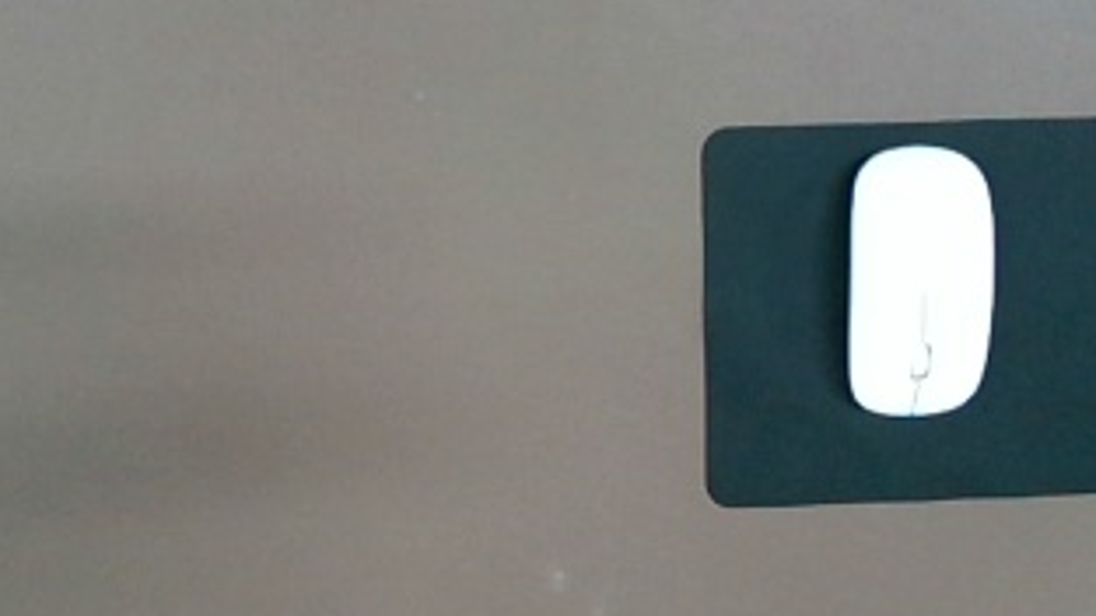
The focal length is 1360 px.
In reality, the mouse is 5.9 centimeters wide.
Taking its longest dimension, the mouse measures about 11.3 centimeters.
The distance between the lens and the mouse is 55.9 centimeters.
